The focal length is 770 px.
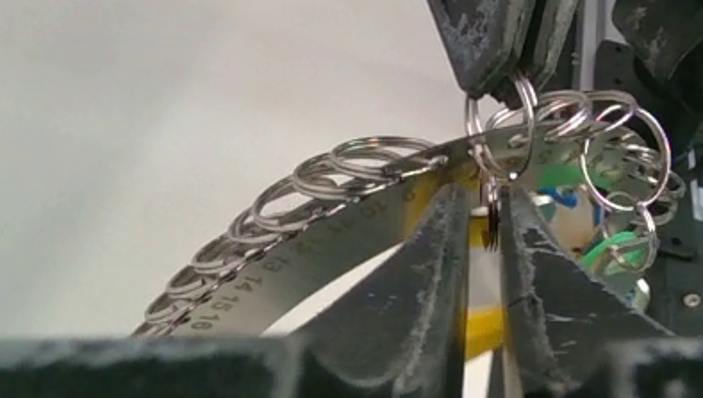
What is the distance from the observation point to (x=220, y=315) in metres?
0.162

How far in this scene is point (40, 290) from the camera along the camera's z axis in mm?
420

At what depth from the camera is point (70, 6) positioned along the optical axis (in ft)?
1.810

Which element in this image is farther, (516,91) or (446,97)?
(446,97)

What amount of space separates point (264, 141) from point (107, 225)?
103mm

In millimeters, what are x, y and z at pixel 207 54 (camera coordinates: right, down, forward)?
(-95, -98, 537)

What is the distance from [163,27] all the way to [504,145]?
453 mm

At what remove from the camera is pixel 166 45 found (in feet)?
1.764

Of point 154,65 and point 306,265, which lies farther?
point 154,65

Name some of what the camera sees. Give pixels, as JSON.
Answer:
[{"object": "curved numbered metal band", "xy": [311, 254]}]

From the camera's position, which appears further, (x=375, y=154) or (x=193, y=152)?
(x=193, y=152)

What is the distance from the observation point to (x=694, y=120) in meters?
0.467

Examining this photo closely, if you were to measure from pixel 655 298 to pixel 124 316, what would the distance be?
291 mm

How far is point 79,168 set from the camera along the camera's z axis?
46.8cm

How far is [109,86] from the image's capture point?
509mm

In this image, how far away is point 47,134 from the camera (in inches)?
18.96

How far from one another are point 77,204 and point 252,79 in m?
0.137

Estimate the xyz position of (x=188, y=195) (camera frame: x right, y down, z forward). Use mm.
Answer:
(-90, -3, 465)
